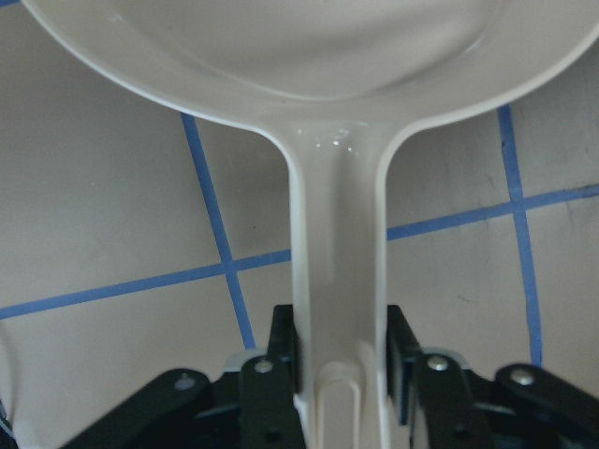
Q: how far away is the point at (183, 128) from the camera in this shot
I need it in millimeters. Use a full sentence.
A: In camera coordinates, the point at (183, 128) has a depth of 324 mm.
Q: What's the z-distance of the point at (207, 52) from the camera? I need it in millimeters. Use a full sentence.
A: The depth of the point at (207, 52) is 188 mm.
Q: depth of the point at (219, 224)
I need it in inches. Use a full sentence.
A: From the lens, the point at (219, 224) is about 13.1 in away.
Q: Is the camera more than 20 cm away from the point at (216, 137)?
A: Yep.
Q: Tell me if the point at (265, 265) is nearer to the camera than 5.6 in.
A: Nope.
